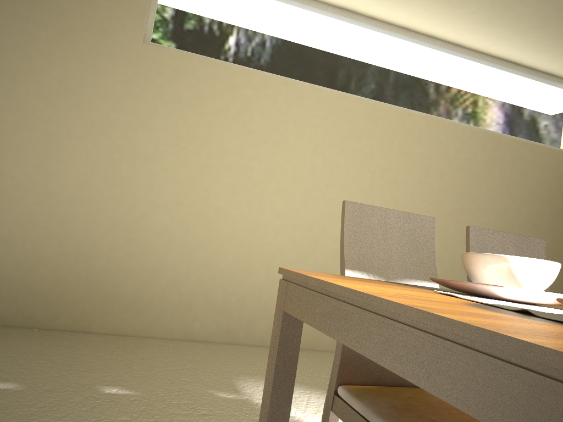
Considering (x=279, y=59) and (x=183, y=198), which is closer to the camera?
(x=183, y=198)

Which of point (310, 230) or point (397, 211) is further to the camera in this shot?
point (310, 230)

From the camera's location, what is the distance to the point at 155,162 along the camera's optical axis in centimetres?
372

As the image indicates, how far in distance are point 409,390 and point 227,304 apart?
102 inches

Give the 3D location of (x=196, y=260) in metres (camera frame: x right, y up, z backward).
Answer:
(-0.67, -0.39, -3.81)

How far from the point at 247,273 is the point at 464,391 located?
3408 mm

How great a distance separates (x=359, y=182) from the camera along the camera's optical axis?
4.26 m

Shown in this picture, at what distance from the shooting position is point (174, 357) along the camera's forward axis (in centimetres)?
324

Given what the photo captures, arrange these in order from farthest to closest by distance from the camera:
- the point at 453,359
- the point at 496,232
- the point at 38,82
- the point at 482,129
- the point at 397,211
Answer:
the point at 482,129, the point at 38,82, the point at 496,232, the point at 397,211, the point at 453,359

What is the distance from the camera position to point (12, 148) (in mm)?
3423

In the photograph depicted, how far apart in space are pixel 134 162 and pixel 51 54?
3.12ft

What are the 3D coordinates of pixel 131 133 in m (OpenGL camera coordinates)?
(-1.13, 0.59, -3.67)

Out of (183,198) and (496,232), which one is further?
(183,198)

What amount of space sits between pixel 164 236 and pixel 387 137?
2.12m

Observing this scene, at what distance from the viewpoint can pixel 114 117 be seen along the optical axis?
363 centimetres

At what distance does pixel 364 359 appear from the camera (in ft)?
4.76

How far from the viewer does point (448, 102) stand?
15.4 ft

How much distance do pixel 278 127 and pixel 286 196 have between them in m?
0.58

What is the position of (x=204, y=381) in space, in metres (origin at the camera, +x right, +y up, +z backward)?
(-0.44, -0.99, -2.81)

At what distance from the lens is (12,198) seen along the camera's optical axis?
3417mm

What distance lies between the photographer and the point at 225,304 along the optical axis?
3.87 meters

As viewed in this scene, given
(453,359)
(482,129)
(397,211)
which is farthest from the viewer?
(482,129)

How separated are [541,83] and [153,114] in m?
3.96
